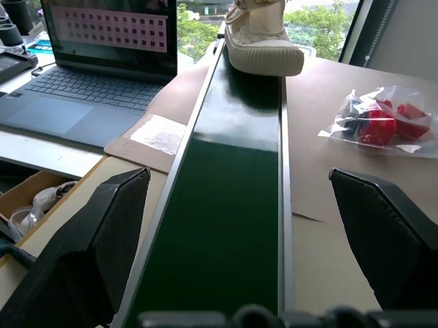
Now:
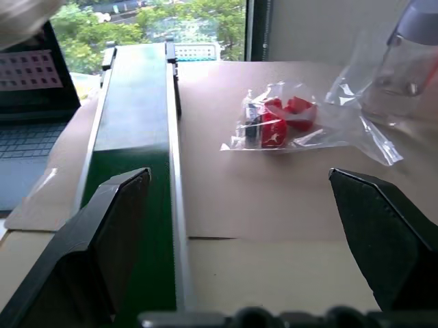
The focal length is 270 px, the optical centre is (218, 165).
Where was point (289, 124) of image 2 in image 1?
[398, 126]
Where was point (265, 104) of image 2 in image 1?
[377, 101]
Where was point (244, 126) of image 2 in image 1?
[346, 119]
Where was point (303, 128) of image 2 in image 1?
[414, 134]
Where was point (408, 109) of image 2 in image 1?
out of view
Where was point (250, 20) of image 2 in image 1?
[358, 28]
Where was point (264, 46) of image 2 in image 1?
[367, 58]
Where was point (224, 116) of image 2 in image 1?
[322, 108]
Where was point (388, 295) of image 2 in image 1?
on the gripper
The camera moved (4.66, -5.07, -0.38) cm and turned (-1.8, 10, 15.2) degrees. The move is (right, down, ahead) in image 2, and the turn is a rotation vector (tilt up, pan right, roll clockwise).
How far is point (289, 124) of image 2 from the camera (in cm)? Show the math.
Same point in image 1: (398, 126)
Lens distortion: small
With the camera's turn undone = (398, 126) rotated by (1.8, -10, -15.2) degrees = (322, 85)
Parallax in y = 85 - 124 = -39 px
Pixels from centre = 85 - 165 = -80 px
Depth = (focal length * move down - pixels from centre * move ahead) / parallax = (270 * (-5.07) - (-80) * (-0.38)) / (-39) = (-1368.9 - 30.4) / (-39) = -1399.3 / (-39) = 35.9 cm
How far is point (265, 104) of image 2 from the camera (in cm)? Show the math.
Same point in image 1: (377, 101)
Lens distortion: small
With the camera's turn undone = (377, 101) rotated by (1.8, -10, -15.2) degrees = (299, 66)
Parallax in y = 66 - 104 = -38 px
Pixels from centre = 66 - 165 = -99 px
Depth = (focal length * move down - pixels from centre * move ahead) / parallax = (270 * (-5.07) - (-99) * (-0.38)) / (-38) = (-1368.9 - 37.62) / (-38) = -1406.52 / (-38) = 37.0 cm
